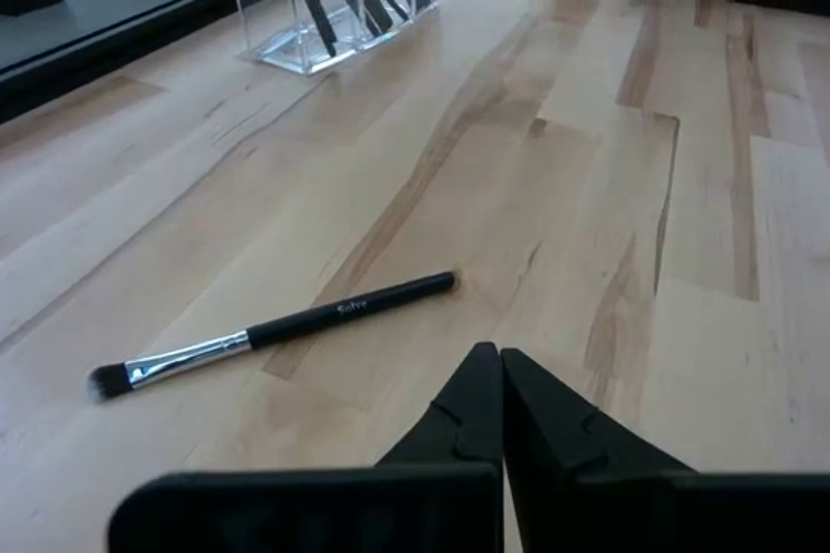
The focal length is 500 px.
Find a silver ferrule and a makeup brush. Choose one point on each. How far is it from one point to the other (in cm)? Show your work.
Silver ferrule: pixel (156, 367), depth ≈ 17.3 cm
Makeup brush: pixel (119, 378), depth ≈ 16.8 cm
Difference in the image plane ≈ 1.0 cm
Depth difference = 17.3 - 16.8 = 0.5 cm
Distance = sqrt(difference in the image plane^2 + depth difference^2) = sqrt(1.0^2 + 0.5^2) = 1.1 cm
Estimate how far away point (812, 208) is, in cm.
26.6
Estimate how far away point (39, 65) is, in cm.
28.9
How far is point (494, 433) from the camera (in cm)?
6.8
